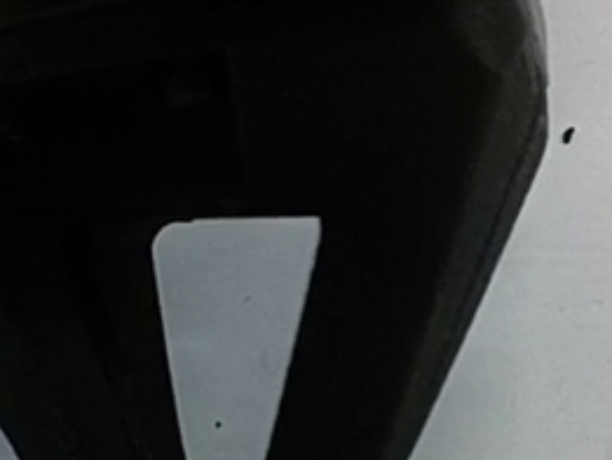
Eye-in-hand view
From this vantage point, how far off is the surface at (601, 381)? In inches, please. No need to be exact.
Approximately 6 in.
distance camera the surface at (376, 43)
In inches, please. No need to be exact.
Roughly 2 in.
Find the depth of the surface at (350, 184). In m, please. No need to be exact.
That's 0.06 m.
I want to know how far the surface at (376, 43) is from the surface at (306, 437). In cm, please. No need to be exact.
3 cm
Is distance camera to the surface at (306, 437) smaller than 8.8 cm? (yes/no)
Yes
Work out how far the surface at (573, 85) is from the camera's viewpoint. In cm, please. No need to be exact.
Roughly 19 cm.
